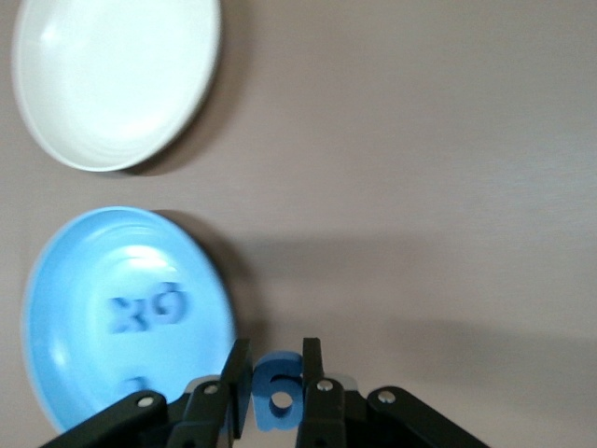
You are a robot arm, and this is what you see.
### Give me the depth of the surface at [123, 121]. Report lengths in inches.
11.6 in

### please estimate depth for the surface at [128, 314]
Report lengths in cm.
28.5 cm

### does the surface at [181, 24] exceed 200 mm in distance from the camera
Yes

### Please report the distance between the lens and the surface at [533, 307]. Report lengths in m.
0.205 m

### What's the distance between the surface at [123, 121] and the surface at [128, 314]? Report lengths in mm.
156 mm

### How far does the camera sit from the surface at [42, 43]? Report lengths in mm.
319 mm

